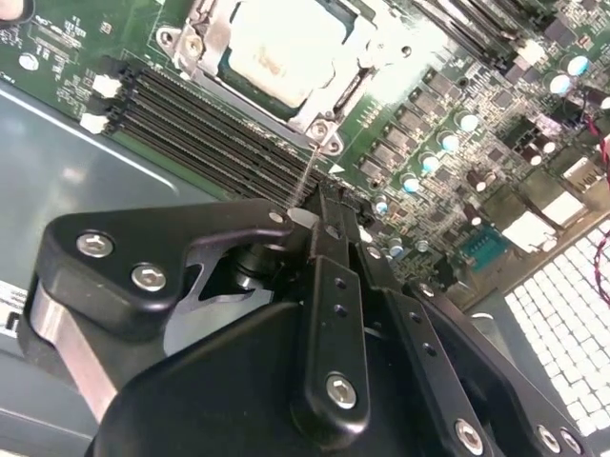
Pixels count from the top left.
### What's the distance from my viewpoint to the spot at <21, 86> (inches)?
7.3 in

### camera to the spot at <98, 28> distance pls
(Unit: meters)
0.170 m

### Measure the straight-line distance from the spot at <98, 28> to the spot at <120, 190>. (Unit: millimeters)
76 mm

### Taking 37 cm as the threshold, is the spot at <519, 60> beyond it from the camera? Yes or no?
no

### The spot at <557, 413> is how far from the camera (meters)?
0.087 m

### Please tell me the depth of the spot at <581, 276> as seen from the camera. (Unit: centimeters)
17.1 cm

